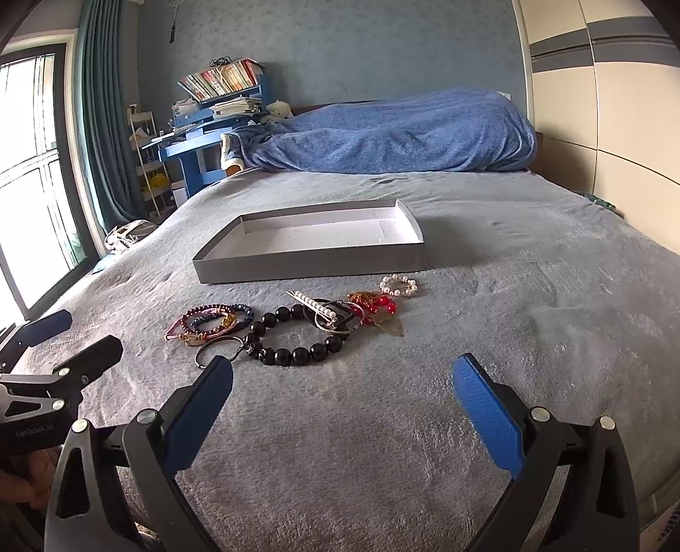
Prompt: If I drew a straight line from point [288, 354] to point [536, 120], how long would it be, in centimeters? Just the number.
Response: 221.8

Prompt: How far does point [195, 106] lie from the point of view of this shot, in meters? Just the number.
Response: 1.501

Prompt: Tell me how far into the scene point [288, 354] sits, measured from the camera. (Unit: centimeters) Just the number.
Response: 20.9

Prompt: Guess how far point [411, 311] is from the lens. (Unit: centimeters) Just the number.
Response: 25.3

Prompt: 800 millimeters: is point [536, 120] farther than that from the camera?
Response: Yes

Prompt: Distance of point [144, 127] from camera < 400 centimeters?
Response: Yes

